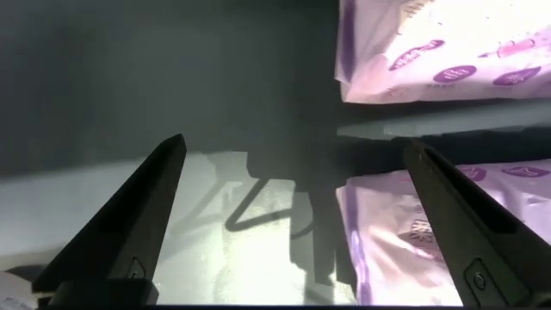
[INFO] estimated 3D distance, the point at (271, 77) to the point at (272, 228): 12 cm
[INFO] lens-to-point at (297, 296) distance: 21 cm
[INFO] Euclidean the point at (172, 247)–the point at (238, 102): 13 cm
[INFO] camera range to the point at (272, 228): 22 cm
[INFO] the point at (33, 192) z distance from camera: 24 cm
